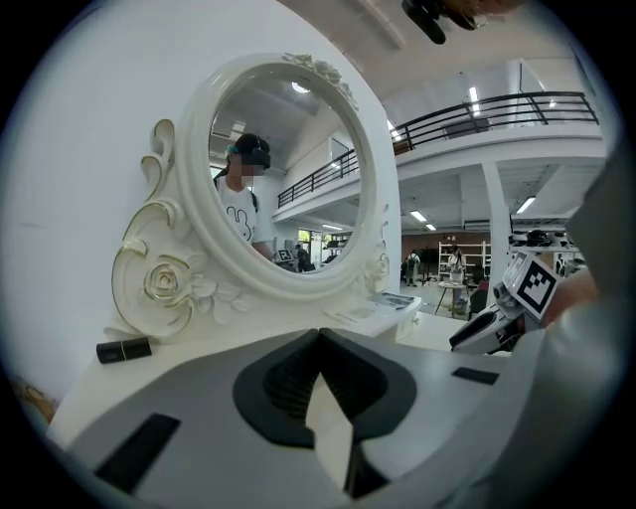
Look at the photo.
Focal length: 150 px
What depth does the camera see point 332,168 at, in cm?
411.4 centimetres
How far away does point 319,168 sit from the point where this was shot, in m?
4.319 metres
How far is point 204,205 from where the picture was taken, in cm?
16.5 centimetres
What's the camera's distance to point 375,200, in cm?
43.9 centimetres
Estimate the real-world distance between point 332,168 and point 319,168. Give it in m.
0.448 metres
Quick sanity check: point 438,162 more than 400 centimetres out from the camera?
no
